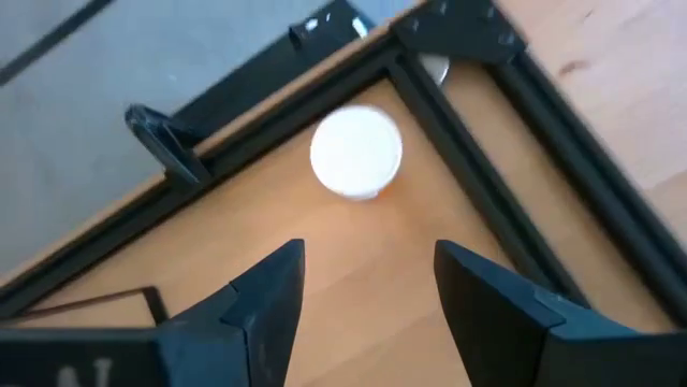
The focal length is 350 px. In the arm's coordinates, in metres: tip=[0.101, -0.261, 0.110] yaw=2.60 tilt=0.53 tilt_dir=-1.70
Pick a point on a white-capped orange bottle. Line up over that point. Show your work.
White-capped orange bottle: pixel (356, 153)
Where the gripper would land: (400, 242)
Gap right in the image ≈ -0.017 m
Gap up in the image ≈ 0.045 m
Image right, in the arm's axes = (cos(yaw), sin(yaw)) = (cos(2.60), sin(2.60)) = (-0.857, 0.516)
Image up, in the arm's axes = (-sin(yaw), cos(yaw)) = (-0.516, -0.857)
Move = gap right × image right + gap up × image up = -0.017 × (-0.857, 0.516) + 0.045 × (-0.516, -0.857) = (-0.009, -0.047) m
New position = tip + move = (0.101, -0.261) + (-0.009, -0.047) = (0.092, -0.308) m
Distance to move = √((-0.009)² + (-0.047)²) = 0.048 m
Lined up before the move (within 0.02 m)? 0.048 ≥ 0.02, so no
